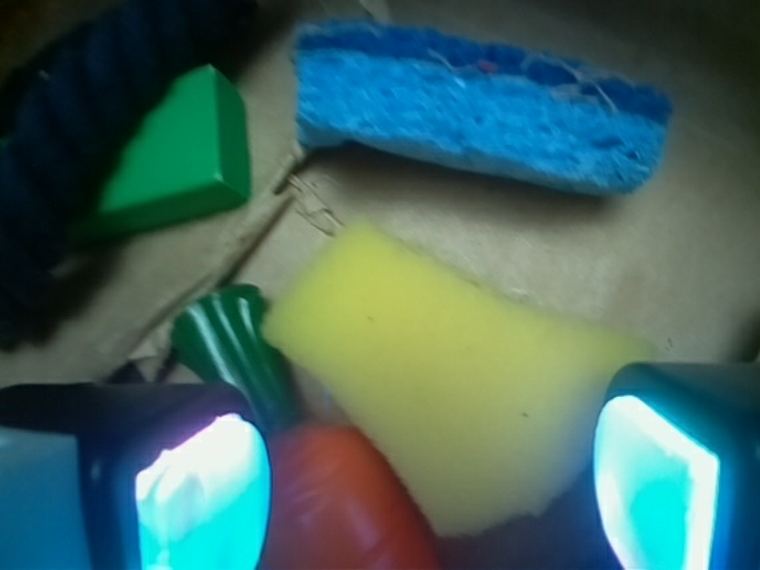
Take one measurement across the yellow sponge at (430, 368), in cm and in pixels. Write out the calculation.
Real size ≈ 5.5 cm
Edges: (290, 282), (584, 464)
Size in the image = √((584 - 290)² + (464 - 282)²) = 346 px
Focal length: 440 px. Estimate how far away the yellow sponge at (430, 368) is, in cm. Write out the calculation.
Distance = focal length × real size / size in the image = 440 × 5.5 / 346 = 7.0 cm
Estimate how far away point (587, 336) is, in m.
0.069
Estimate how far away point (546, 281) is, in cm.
9.4
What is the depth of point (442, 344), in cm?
6.8
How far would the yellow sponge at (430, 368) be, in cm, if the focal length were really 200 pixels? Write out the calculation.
Distance = focal length × real size / size in the image = 200 × 5.5 / 346 = 3.2 cm
